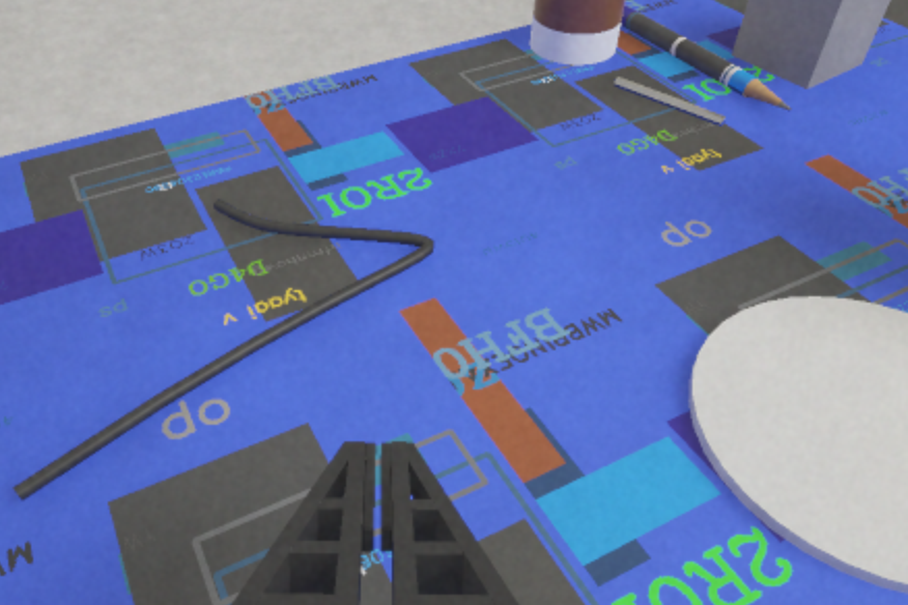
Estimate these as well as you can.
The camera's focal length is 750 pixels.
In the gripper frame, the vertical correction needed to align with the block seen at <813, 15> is 9.7 cm up.
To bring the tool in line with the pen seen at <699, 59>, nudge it right.
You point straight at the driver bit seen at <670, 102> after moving 12.7 cm to the right and 6.2 cm up.
